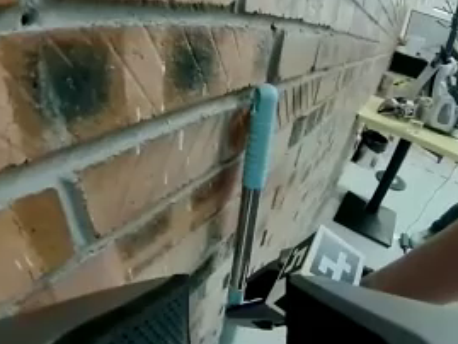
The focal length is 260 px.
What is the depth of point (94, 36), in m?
0.091
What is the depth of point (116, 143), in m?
0.124
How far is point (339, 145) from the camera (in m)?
1.011
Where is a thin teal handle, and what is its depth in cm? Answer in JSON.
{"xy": [266, 97], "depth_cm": 21.5}
